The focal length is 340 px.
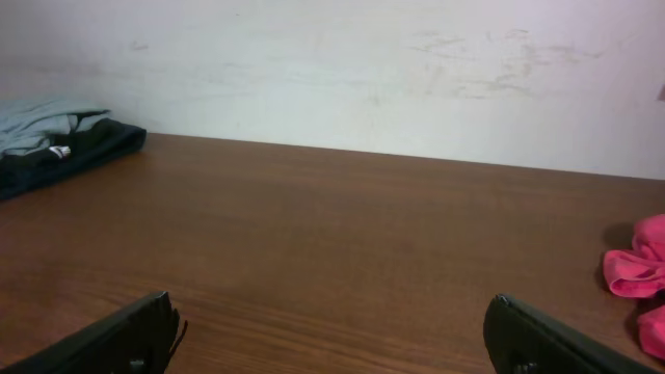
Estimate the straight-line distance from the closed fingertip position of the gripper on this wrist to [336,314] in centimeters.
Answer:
22.5

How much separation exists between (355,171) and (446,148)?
0.18m

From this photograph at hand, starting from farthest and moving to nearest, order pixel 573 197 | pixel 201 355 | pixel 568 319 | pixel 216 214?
pixel 573 197, pixel 216 214, pixel 568 319, pixel 201 355

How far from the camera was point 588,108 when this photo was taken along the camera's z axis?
0.52m

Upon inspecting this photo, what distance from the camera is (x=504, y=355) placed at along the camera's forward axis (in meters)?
0.09

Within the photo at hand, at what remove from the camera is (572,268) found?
0.35 m

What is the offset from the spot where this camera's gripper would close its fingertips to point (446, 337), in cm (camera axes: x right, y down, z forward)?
(9.8, 9.2, 18.7)

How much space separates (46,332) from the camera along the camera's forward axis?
0.943 feet

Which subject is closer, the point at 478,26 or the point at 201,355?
the point at 201,355

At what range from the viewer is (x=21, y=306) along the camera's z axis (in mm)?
312

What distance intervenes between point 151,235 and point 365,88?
401mm

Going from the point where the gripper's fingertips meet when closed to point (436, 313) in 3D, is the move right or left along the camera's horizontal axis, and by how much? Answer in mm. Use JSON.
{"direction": "right", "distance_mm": 97}

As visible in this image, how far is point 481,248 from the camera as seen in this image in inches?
15.11

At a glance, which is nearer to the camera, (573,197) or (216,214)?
(216,214)

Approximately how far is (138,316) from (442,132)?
57.8 centimetres

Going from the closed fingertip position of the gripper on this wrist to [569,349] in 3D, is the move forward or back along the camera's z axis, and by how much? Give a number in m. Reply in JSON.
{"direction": "back", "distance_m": 0.031}

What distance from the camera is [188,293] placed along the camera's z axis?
1.074 ft

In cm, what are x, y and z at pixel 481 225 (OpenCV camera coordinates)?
(19.1, 5.0, 42.3)

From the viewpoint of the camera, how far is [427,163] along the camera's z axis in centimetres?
58.3

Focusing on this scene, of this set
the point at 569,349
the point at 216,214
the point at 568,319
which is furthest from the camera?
the point at 216,214

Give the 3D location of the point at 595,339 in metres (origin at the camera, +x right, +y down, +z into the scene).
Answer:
(0.224, 0.129, 0.280)

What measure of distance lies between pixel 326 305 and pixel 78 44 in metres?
0.72

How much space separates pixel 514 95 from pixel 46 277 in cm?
66.5

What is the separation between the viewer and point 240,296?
325 mm

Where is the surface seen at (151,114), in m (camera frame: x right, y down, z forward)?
(-0.372, -0.148, 0.698)

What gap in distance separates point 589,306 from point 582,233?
0.13 m

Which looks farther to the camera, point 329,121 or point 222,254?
point 329,121
